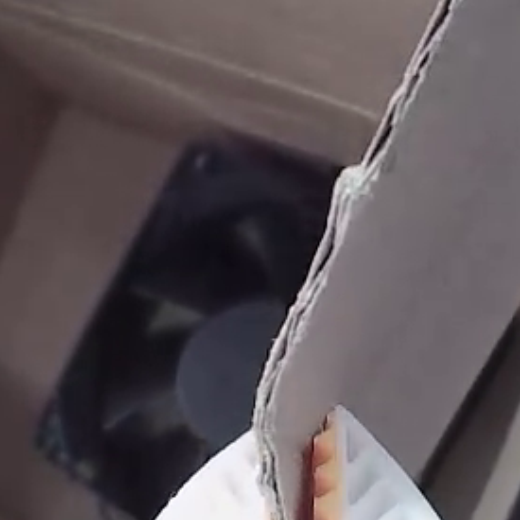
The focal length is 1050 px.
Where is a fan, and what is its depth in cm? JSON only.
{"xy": [154, 394], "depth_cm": 25.6}
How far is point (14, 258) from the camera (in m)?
0.300
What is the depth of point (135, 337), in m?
0.259
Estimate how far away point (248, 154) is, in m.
0.260
